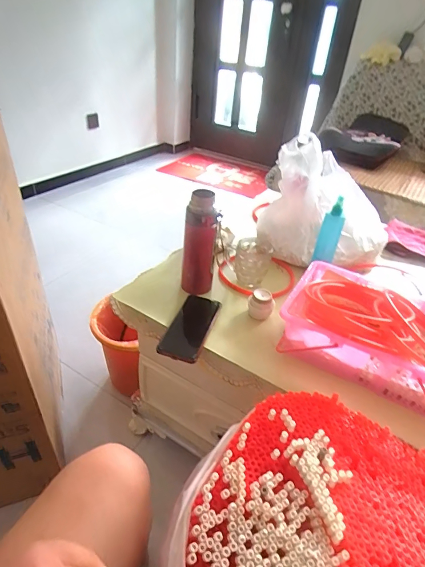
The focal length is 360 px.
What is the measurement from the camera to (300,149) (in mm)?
948

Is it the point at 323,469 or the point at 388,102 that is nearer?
the point at 323,469

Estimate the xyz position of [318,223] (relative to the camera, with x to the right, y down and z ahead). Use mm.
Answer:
(258, -147, 883)

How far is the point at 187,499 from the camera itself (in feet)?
1.50

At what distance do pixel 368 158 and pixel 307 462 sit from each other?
1.63 meters

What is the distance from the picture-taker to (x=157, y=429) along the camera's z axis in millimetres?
964

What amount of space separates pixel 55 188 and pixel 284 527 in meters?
2.14

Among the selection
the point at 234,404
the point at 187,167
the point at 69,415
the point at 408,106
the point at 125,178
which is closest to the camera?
the point at 234,404

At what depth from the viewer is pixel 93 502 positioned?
455 millimetres

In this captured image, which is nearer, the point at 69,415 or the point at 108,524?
the point at 108,524

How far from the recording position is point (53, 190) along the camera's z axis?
210.8 centimetres

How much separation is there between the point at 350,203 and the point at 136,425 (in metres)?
0.82

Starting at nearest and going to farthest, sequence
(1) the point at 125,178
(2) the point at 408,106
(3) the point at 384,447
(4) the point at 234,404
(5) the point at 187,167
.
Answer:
(3) the point at 384,447, (4) the point at 234,404, (2) the point at 408,106, (1) the point at 125,178, (5) the point at 187,167

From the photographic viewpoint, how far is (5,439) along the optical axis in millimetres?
742

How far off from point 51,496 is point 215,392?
39.2cm

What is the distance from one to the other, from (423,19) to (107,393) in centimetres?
266.8

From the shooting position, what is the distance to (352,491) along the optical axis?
43.7 centimetres

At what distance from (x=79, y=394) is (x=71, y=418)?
71 millimetres

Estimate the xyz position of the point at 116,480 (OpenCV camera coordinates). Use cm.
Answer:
(-12.6, 25.8, 47.5)

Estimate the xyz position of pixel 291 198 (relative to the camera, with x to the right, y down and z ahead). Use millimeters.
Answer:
(196, -210, 900)

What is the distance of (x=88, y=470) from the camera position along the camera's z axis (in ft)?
1.54

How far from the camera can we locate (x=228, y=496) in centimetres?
42.6

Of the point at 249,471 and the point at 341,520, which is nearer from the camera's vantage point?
the point at 341,520
